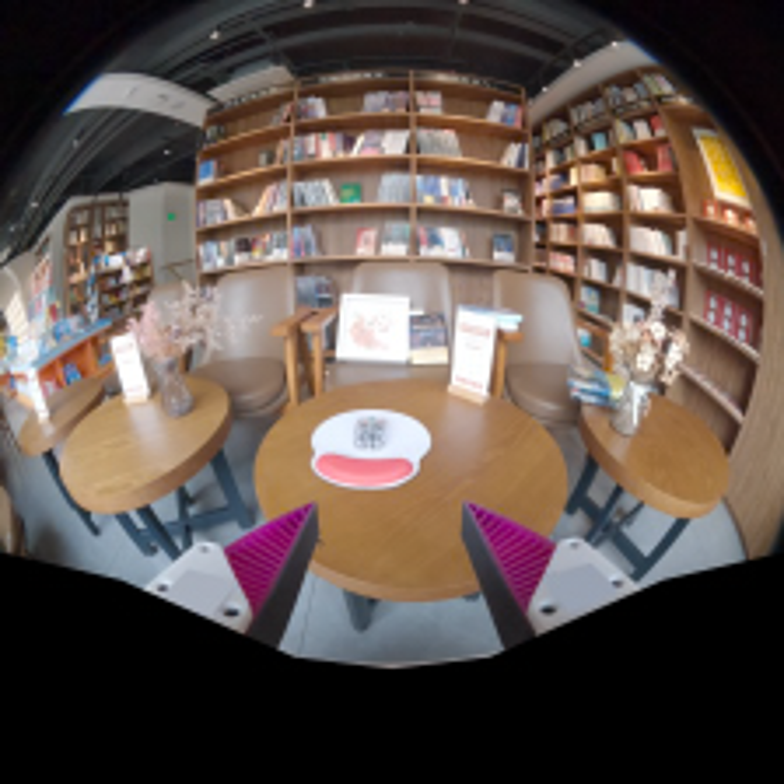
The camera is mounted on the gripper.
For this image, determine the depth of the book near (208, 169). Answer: 1571 millimeters
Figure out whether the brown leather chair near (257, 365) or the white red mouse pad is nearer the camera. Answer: the white red mouse pad
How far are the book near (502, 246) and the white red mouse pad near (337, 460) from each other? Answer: 2175 millimeters
